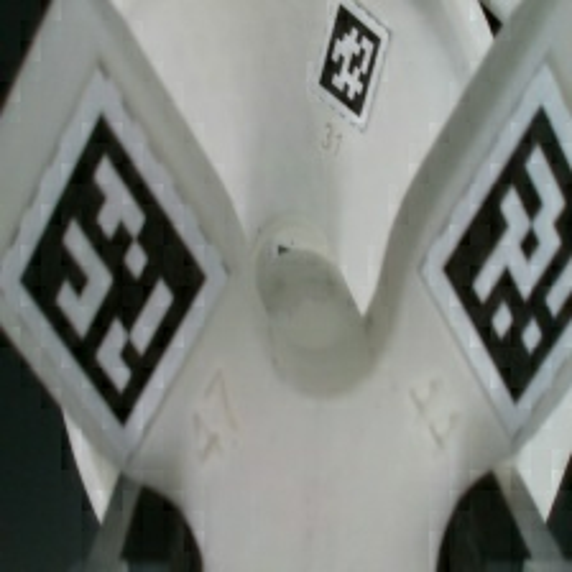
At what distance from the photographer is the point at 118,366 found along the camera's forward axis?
6.3 centimetres

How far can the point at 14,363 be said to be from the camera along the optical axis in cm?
18.7

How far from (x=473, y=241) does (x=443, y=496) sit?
0.027m

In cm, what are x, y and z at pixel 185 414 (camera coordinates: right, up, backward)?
(-1.7, -1.2, -6.5)

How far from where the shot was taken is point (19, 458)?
19.2 centimetres

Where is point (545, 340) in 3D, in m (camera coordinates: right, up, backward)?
(0.041, -0.005, -0.065)

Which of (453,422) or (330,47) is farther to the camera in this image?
(330,47)

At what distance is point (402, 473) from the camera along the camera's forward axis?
0.070 meters

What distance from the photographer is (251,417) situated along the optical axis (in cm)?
6.6

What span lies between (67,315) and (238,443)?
28 millimetres

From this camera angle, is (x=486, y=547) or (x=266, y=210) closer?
(x=486, y=547)

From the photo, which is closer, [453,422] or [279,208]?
[453,422]

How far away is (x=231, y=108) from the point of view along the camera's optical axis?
0.173 meters

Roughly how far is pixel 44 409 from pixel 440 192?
19.3 cm

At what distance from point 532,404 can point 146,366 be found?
63 millimetres

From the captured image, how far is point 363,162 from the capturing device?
17.7cm

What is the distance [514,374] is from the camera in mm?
66

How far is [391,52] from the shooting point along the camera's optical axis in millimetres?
171

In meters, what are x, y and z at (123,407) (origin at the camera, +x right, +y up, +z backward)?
(-0.026, -0.011, -0.064)

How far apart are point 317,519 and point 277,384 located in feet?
0.055
